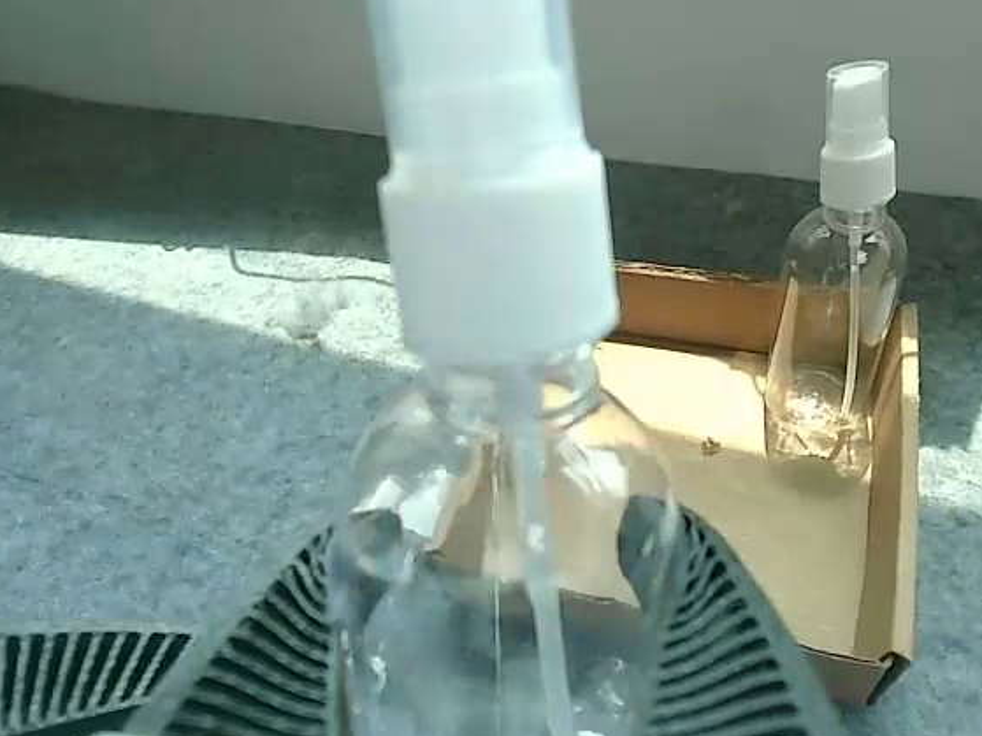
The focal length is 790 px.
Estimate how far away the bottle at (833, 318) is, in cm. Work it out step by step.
Real size: about 15.8 cm
Edge pixels: (804, 486), (880, 61)
Apparent size = sqrt((880 - 804)^2 + (486 - 61)^2) = 432 px
Distance = focal length * real size / apparent size = 790 * 15.8 / 432 = 28.9 cm
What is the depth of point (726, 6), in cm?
38.9
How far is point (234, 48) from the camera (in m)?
0.522
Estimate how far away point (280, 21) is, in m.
0.494
